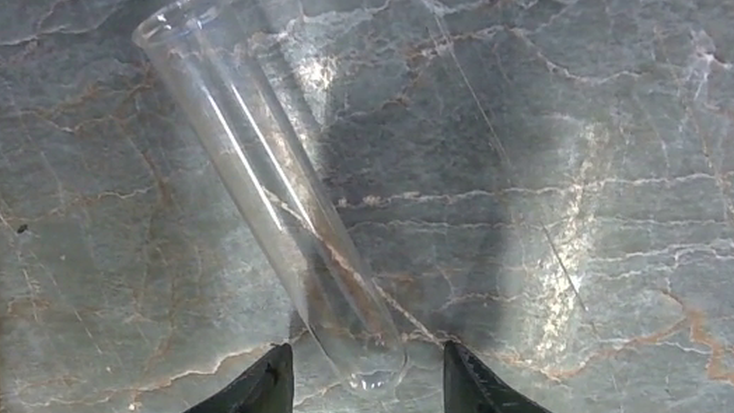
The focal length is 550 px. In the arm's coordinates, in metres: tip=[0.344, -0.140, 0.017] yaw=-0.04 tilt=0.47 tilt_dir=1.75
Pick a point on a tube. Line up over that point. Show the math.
Tube: pixel (202, 51)
Going straight down, the gripper lands at: (368, 353)
Gap right in the image ≈ -0.038 m
Gap up in the image ≈ 0.078 m
Image right, in the arm's axes = (cos(yaw), sin(yaw)) = (cos(-0.04), sin(-0.04)) = (0.999, -0.040)
Image up, in the arm's axes = (-sin(yaw), cos(yaw)) = (0.040, 0.999)
Move = gap right × image right + gap up × image up = -0.038 × (0.999, -0.040) + 0.078 × (0.040, 0.999) = (-0.035, 0.079) m
Goal = tip + move = (0.344, -0.140) + (-0.035, 0.079) = (0.309, -0.061) m
Distance to move = √((-0.035)² + 0.079²) = 0.086 m
Lined up before the move (within 0.02 m)? 0.086 ≥ 0.02, so no
